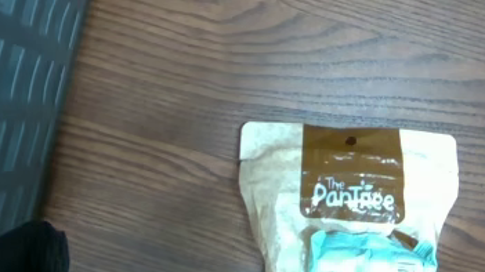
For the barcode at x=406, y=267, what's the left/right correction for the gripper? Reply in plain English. Just about 7.9cm right.
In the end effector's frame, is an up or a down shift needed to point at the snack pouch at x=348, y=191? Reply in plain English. Shift down.
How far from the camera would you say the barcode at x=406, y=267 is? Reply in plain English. Depth: 27.2cm.
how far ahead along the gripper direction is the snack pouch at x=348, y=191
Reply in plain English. Approx. 16.6cm.
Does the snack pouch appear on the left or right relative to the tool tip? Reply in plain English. Confirmed: right.
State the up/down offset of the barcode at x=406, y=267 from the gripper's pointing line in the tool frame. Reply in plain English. Around 14.4cm down, I think.
